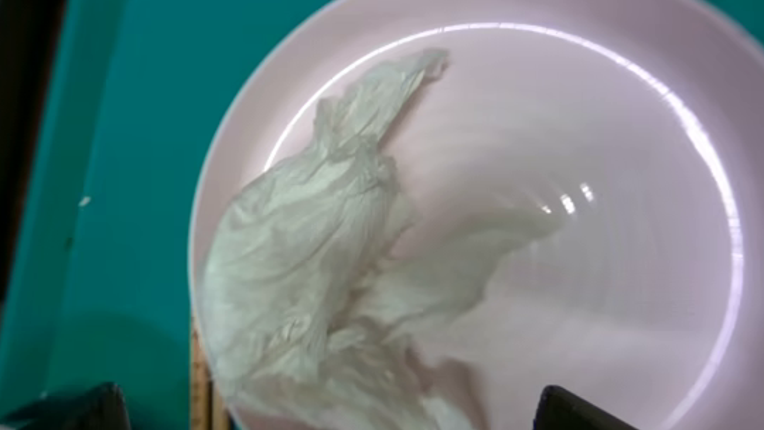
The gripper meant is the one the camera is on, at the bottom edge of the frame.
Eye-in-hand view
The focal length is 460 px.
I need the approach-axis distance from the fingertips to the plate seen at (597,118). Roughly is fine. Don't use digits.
Eight centimetres.
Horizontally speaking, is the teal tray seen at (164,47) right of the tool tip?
No.
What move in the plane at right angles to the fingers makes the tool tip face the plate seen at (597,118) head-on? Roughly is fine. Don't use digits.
Nine centimetres right, five centimetres up.
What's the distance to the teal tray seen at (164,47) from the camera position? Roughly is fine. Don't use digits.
Twenty centimetres.
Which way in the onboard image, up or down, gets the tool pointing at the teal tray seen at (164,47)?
Up.
